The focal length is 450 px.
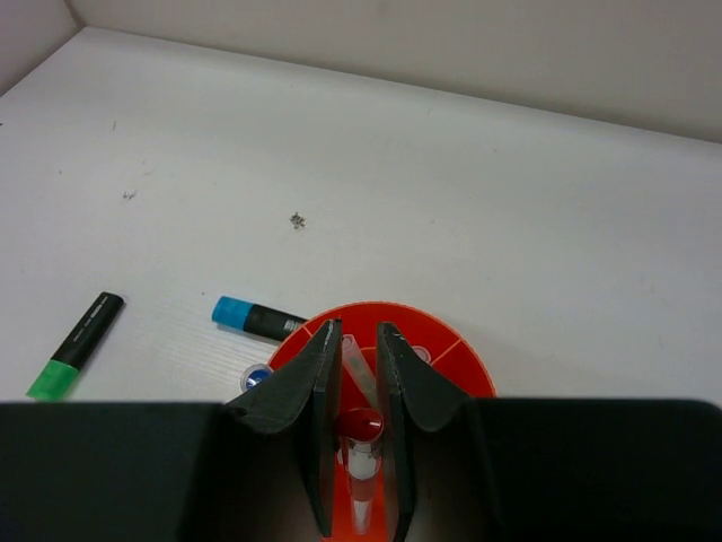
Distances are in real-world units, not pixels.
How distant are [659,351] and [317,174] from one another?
37.1 centimetres

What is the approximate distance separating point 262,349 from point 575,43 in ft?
1.509

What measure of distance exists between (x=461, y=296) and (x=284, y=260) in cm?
17.3

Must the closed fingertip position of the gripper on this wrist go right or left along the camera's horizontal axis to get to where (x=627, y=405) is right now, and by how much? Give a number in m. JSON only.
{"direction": "right", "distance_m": 0.021}

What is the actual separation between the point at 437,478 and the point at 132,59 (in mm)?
760

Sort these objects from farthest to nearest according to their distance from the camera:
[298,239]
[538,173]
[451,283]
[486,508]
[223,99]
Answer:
1. [223,99]
2. [538,173]
3. [298,239]
4. [451,283]
5. [486,508]

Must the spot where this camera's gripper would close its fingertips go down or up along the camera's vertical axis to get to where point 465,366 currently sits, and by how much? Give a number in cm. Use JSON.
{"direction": "down", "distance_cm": 4.2}

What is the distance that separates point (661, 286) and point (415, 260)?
0.745 feet

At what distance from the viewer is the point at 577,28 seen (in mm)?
468

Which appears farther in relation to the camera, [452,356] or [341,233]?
[341,233]

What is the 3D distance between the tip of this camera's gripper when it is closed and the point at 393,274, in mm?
278

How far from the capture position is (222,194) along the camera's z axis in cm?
49.0

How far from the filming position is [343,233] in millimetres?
454

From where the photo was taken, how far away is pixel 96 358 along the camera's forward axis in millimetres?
387

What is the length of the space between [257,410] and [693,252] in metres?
0.491

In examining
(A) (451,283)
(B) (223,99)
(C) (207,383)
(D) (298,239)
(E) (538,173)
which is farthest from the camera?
(B) (223,99)

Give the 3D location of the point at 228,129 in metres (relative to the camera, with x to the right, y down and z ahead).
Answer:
(-0.160, -0.174, 0.551)

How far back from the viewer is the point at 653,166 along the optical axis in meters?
0.489

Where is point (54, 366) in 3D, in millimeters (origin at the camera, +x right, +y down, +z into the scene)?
(-253, 81, 368)

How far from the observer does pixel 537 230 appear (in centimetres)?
44.7

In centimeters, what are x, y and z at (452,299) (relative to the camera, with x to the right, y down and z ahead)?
(8.8, 2.8, 40.7)

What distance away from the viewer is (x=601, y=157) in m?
0.499

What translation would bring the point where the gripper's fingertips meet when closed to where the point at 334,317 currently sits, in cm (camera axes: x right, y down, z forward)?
(-1.5, 1.2, 15.3)

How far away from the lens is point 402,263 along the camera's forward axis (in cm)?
43.1

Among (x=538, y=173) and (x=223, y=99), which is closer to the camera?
(x=538, y=173)

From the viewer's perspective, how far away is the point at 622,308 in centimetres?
39.5

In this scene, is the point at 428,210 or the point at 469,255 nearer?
the point at 469,255
